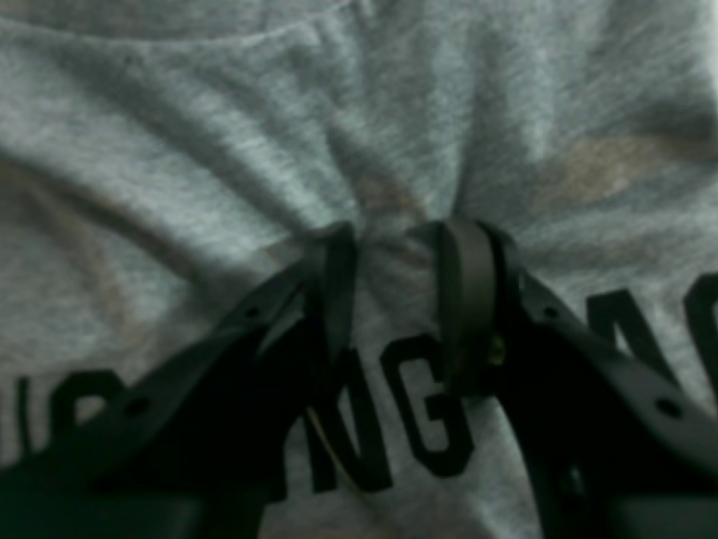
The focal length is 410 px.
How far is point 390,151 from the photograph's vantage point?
11.9 centimetres

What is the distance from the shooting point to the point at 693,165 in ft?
0.370

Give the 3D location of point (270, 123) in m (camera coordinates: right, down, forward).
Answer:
(-0.025, -0.042, 0.123)

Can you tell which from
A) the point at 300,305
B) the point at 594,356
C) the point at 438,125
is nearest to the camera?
the point at 594,356

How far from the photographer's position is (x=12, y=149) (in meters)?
0.124

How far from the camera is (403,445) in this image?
11.0 cm

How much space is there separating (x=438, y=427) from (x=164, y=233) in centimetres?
9.1

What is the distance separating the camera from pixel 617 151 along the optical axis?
0.113 metres

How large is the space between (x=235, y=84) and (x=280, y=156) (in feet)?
0.081

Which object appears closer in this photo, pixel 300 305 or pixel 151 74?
pixel 300 305

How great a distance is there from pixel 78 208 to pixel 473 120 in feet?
0.389

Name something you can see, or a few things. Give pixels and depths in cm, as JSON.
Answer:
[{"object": "t-shirt", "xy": [370, 112], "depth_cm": 12.4}]

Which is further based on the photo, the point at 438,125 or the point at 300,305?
the point at 438,125

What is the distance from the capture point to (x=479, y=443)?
0.348 ft

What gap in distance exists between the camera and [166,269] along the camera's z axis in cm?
12.1

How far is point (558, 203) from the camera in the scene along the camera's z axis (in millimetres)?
111

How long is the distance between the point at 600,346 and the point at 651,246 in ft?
0.189

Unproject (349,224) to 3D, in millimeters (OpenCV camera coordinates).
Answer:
(-2, -13, 114)
